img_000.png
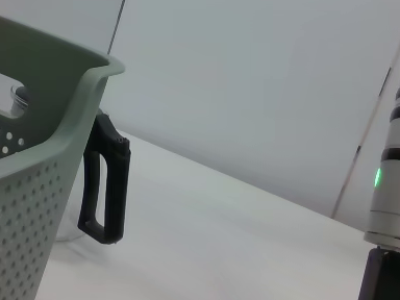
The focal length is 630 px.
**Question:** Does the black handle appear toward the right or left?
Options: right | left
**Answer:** left

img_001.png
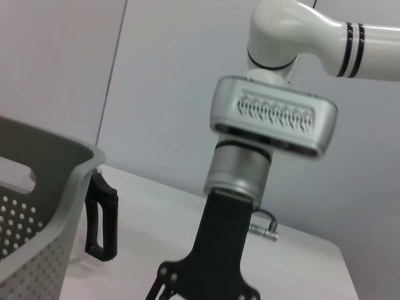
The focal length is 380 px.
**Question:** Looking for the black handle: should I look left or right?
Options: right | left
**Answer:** left

